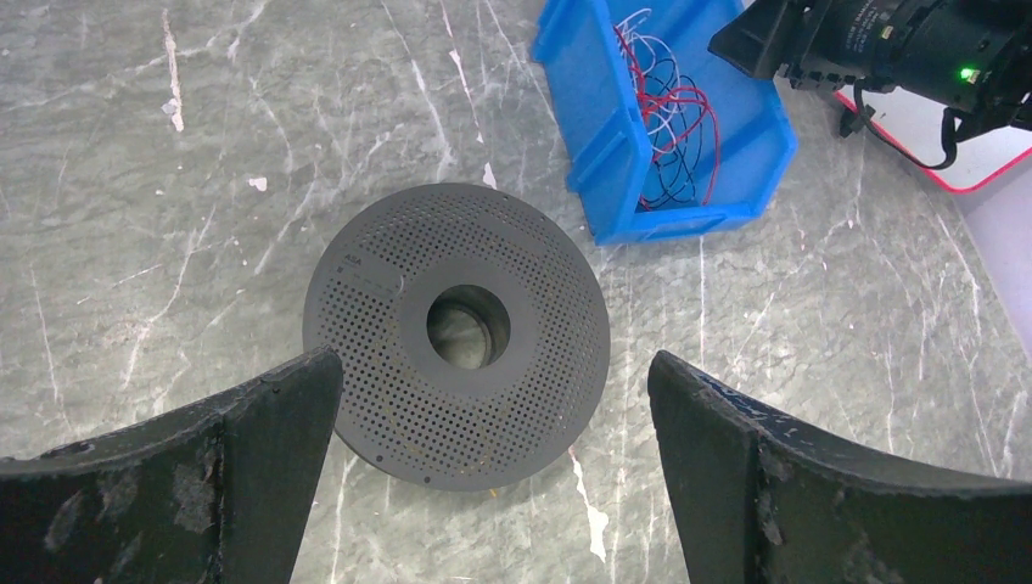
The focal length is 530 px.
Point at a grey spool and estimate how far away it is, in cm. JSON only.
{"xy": [460, 428], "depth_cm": 31.6}
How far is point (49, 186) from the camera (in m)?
0.34
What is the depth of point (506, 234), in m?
0.36
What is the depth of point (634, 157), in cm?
37.5
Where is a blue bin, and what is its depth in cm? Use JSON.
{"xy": [575, 49], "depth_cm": 43.6}
